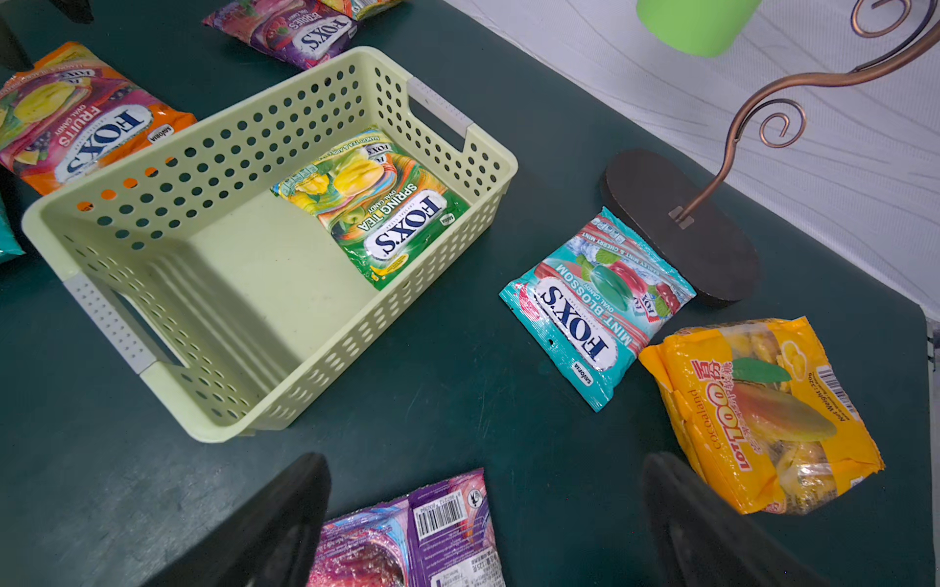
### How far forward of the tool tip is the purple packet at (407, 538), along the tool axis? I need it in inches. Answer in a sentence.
Moving straight along its axis, the tool tip reaches the level of the purple packet at (407, 538) after 2.7 in.

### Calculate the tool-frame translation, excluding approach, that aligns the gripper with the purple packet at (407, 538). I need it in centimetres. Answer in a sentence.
To line the gripper up with the purple packet at (407, 538) in its own frame, it should move 5.3 cm to the left and 16.2 cm down.

